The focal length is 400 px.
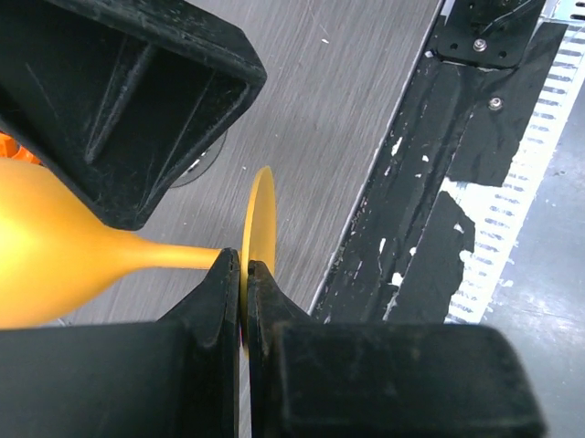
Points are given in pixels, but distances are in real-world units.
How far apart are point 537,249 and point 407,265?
0.102 m

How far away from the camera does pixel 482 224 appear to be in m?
0.355

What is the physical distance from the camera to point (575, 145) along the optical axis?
342 millimetres

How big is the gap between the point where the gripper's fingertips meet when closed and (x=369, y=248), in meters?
0.251

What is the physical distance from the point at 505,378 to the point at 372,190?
0.363 meters

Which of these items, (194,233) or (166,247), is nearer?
(166,247)

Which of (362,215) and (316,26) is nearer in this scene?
(362,215)

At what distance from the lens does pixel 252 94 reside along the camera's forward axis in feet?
0.291

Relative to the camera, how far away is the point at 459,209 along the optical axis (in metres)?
0.361

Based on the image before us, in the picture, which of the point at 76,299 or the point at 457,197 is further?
the point at 457,197

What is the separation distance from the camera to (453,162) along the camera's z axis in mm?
368

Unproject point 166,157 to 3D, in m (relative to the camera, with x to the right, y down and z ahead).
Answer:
(-0.036, -0.018, 0.111)

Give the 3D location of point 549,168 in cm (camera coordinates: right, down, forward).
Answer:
(21.1, -4.2, 34.5)

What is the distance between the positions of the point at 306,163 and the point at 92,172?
0.320 m

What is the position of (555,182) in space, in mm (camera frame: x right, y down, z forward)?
(214, -30, 342)

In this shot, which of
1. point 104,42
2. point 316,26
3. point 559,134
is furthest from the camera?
point 316,26

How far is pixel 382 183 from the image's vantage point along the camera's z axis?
0.387 metres

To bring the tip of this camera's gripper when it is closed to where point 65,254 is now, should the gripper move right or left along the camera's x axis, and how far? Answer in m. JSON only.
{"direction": "left", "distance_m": 0.070}

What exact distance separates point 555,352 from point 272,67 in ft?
1.230

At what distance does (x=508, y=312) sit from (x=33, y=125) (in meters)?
0.361

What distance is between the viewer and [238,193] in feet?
1.429

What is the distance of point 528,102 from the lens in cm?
35.5

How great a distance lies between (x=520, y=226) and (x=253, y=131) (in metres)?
0.271

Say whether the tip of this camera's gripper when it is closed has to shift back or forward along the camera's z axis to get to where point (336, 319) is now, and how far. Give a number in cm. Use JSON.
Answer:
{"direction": "forward", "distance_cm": 23.6}

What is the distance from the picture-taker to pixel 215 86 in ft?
0.311

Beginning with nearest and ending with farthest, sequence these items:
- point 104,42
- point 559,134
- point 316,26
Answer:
point 104,42
point 559,134
point 316,26

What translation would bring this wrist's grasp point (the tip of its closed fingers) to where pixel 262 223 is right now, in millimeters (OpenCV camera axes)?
(5, -17, 11)
